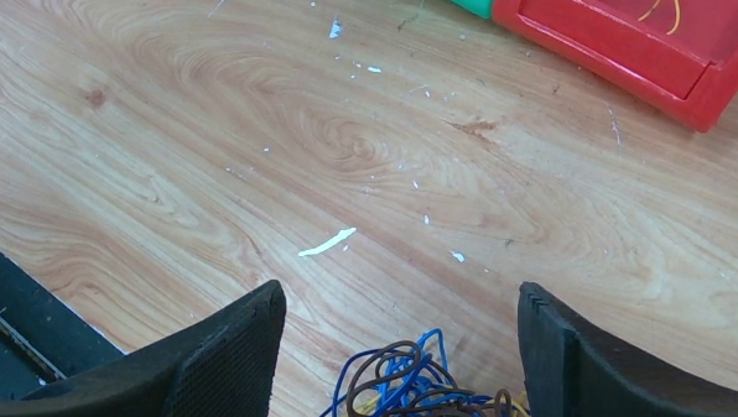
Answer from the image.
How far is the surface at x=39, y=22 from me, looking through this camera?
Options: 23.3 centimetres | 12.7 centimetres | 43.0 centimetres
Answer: 43.0 centimetres
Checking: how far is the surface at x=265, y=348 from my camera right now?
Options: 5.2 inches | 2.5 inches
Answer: 5.2 inches
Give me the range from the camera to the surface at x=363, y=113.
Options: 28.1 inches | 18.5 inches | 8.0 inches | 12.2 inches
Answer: 12.2 inches
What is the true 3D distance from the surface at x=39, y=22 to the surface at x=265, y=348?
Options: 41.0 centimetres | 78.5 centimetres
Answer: 41.0 centimetres
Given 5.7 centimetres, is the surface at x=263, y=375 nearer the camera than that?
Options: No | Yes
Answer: No
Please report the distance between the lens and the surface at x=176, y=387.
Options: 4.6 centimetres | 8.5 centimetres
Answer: 8.5 centimetres
